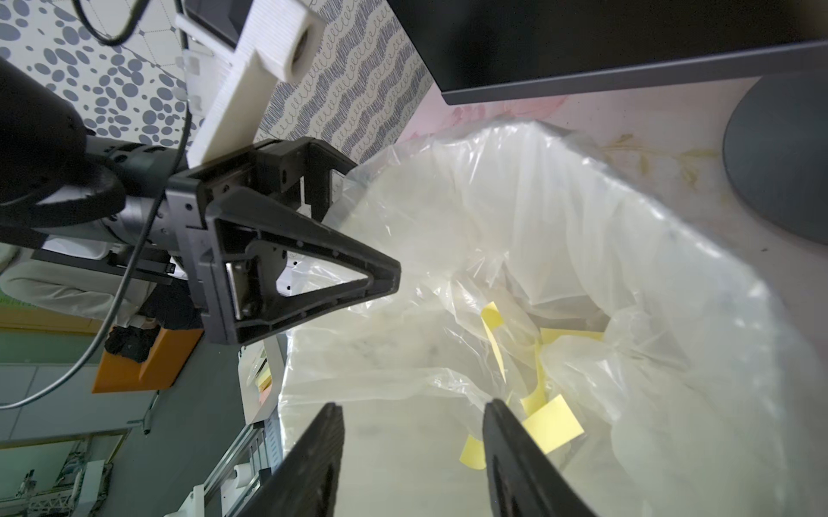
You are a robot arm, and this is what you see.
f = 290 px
- on the wrist cam picture how far up or down is the yellow note near (472, 456) from where the fingers aim
(1) down 126 mm (2) up 126 mm
- 1
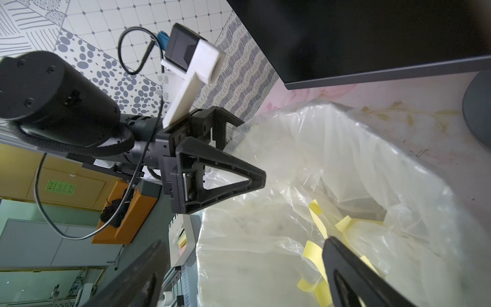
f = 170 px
- on the wrist cam picture how far up or down is the yellow note near (316, 257) from where the fingers aim
(1) down 64 mm (2) up 64 mm
- 1
